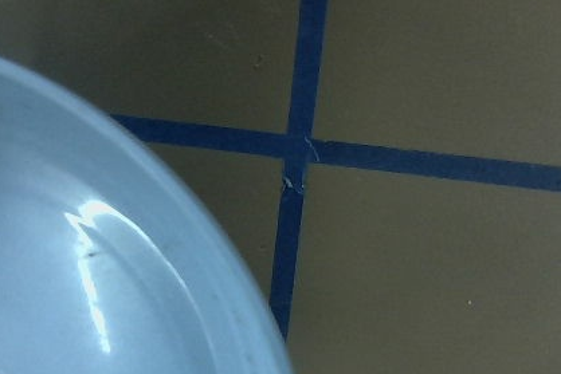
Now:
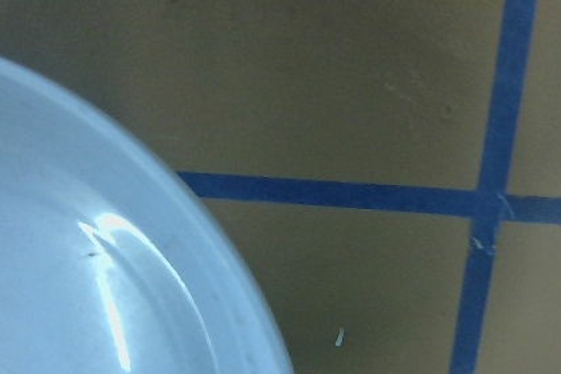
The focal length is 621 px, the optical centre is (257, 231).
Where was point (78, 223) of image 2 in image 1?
moved
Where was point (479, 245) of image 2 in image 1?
[290, 185]
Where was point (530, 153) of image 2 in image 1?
[331, 102]
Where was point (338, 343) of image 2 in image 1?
hidden
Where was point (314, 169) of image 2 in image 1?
[147, 108]
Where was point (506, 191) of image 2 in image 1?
[312, 135]
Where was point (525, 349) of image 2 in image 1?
[334, 282]
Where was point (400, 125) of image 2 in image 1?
[219, 71]
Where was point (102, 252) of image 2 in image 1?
moved
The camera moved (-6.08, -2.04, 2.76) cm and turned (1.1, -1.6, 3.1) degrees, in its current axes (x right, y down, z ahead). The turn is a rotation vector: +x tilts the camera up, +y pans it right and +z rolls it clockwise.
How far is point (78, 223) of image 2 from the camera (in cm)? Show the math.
Match in image 1: it moved, so can't triangulate
Estimated depth: about 19.9 cm
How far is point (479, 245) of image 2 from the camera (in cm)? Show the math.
Match in image 1: (290, 185)
Lens distortion: small
Corrected for the turn = (290, 185) rotated by (-1.1, 1.6, -3.1) degrees = (305, 195)
Disparity in x = 305 - 479 = -174 px
Pixels from centre = 305 - 257 = 48 px
Depth = (focal length * move right - pixels from centre * move ahead) / disparity = (621 * (-6.08) - 48 * 2.76) / (-174) = (-3775.68 - 132.48) / (-174) = -3908.16 / (-174) = 22.5 cm
